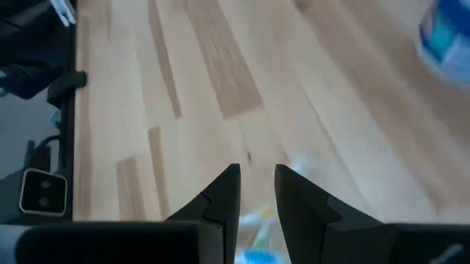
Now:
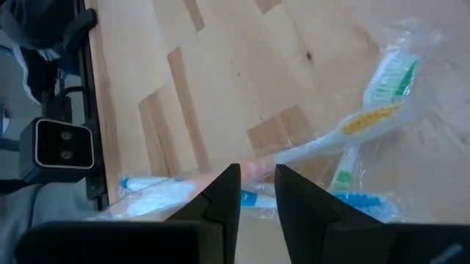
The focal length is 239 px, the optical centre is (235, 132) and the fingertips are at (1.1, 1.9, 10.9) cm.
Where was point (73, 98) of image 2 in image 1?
[53, 148]
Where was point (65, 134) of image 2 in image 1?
[45, 183]
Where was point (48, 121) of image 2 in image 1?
[34, 171]
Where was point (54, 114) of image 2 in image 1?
[37, 163]
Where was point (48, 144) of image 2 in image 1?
[29, 192]
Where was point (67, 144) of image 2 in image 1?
[45, 193]
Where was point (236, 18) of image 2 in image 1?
[205, 118]
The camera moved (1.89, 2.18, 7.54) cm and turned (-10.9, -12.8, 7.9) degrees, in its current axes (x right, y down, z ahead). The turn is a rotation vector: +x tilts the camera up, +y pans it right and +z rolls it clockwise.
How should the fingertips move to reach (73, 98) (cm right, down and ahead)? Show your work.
Same point in image 1: (53, 148)
Lens distortion: small
Without the rotation = (53, 148) rotated by (10.9, 12.8, -7.9) degrees = (127, 122)
Shift in x = 127 − 73 = 54 px
Pixels from centre = 127 − 235 = -108 px
Depth = (focal length × move right − pixels from centre × move ahead) ÷ shift = (239 × 1.89 − (-108) × 7.54) ÷ 54 = (451.71 − (-814.32)) ÷ 54 = 1266.03 ÷ 54 = 23.4 cm
Right of the camera ≈ -16.0 cm
Down from the camera ≈ -3.4 cm
Offset = (right, down, depth) − fingertips = (-16.0, -3.4, 23.4) − (1.1, 1.9, 10.9) = (-17.1, -5.3, 12.5) cm
Between the fingers? no
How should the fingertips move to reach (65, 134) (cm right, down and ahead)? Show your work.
Same point in image 1: (45, 183)
Lens distortion: small
Without the rotation = (45, 183) rotated by (10.9, 12.8, -7.9) degrees = (128, 152)
Shift in x = 128 − 65 = 63 px
Pixels from centre = 128 − 235 = -107 px
Depth = (focal length × move right − pixels from centre × move ahead) ÷ shift = (239 × 1.89 − (-107) × 7.54) ÷ 63 = (451.71 − (-806.78)) ÷ 63 = 1258.49 ÷ 63 = 20.0 cm
Right of the camera ≈ -14.4 cm
Down from the camera ≈ 0.1 cm
Offset = (right, down, depth) − fingertips = (-14.4, 0.1, 20.0) − (1.1, 1.9, 10.9) = (-15.5, -1.8, 9.1) cm
Between the fingers? no
